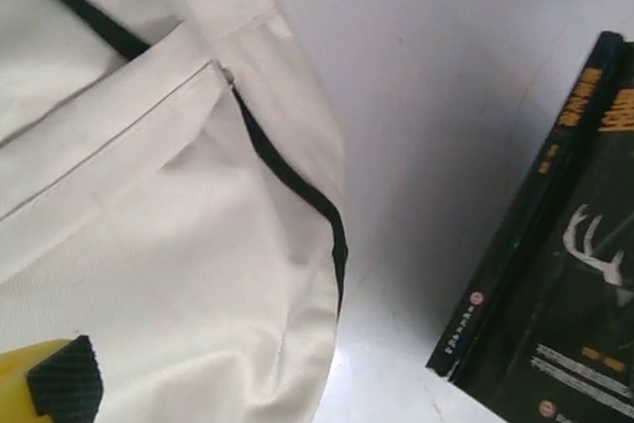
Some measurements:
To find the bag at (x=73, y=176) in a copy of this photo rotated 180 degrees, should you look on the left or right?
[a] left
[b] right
[b] right
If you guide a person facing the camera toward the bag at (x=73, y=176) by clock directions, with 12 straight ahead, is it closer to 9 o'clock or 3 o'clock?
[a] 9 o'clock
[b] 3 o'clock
[b] 3 o'clock
